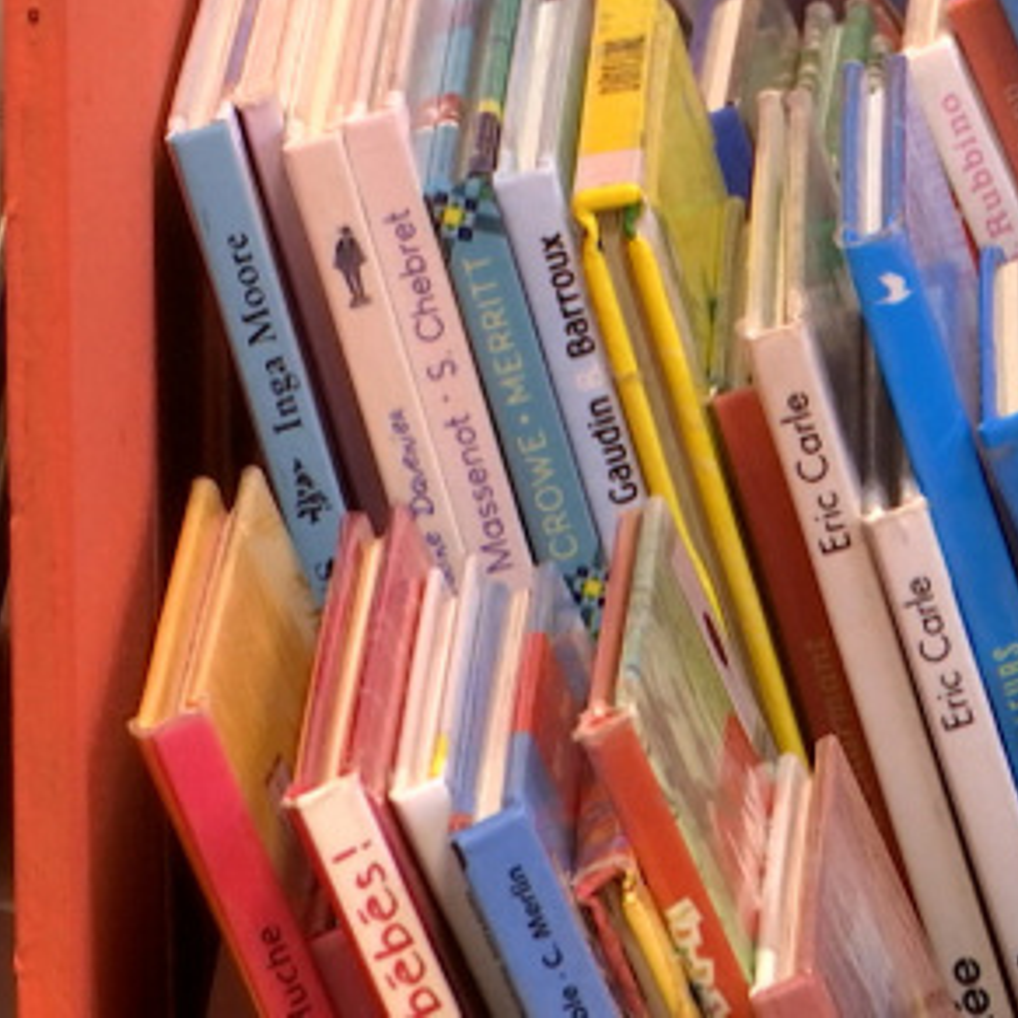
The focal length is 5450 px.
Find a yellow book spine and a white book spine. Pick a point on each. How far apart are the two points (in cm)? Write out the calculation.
Yellow book spine: at (711, 495), depth ≈ 142.6 cm
White book spine: at (435, 348), depth ≈ 140.3 cm
Difference in the image plane ≈ 8.4 cm
Depth difference = 142.6 − 140.3 = 2.3 cm
Total distance = √(difference in the image plane² + depth difference²) = √(8.4² + 2.3²) = 8.7 cm
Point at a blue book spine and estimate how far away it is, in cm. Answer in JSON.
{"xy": [970, 540], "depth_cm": 137.2}
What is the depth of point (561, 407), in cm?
141.1
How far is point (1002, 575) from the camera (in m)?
1.373
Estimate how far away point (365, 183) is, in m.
1.393
